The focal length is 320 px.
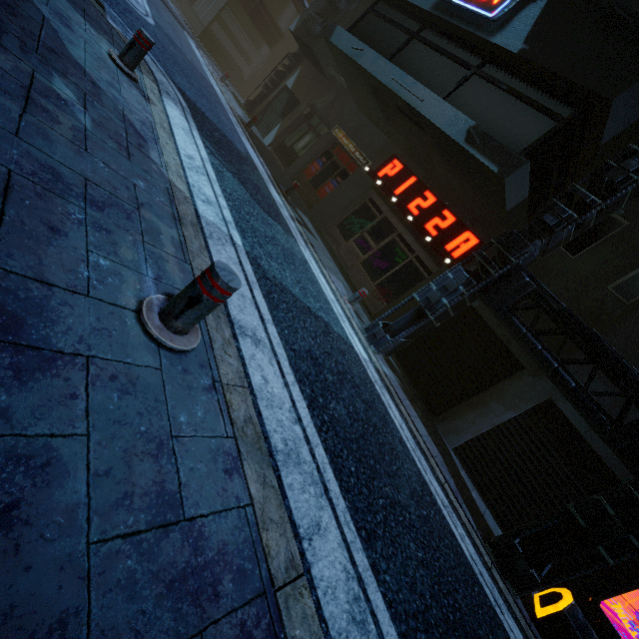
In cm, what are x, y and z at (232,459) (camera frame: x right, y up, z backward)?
(-54, -87, -198)

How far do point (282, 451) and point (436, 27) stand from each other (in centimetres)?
1119

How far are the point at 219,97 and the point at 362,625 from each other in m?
15.1

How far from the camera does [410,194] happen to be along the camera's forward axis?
33.7 feet

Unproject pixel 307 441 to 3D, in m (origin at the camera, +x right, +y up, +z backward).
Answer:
(-0.11, -1.07, -2.81)

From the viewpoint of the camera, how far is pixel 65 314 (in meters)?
1.65

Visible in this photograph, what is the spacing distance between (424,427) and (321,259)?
506 centimetres

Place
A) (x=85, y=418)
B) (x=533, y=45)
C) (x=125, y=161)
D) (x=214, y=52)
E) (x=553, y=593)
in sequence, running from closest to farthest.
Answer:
1. (x=85, y=418)
2. (x=125, y=161)
3. (x=553, y=593)
4. (x=533, y=45)
5. (x=214, y=52)

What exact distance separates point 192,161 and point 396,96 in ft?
20.2

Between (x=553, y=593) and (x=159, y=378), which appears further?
(x=553, y=593)

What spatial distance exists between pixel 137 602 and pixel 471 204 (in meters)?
9.61

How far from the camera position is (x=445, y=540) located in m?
4.10

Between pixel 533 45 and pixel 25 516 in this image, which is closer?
pixel 25 516

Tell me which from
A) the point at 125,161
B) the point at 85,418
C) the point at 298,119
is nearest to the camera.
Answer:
the point at 85,418

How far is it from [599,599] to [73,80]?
31.1 feet

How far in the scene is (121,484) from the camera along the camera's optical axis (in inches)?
54.6

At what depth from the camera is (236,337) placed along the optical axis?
2.93 metres

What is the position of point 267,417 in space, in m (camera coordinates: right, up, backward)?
(-0.42, -0.80, -2.59)

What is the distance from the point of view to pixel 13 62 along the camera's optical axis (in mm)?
2600

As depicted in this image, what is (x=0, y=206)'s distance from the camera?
1717mm

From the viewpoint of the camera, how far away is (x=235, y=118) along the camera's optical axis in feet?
41.5

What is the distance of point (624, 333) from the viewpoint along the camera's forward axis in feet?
22.4

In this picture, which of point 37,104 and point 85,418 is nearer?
point 85,418
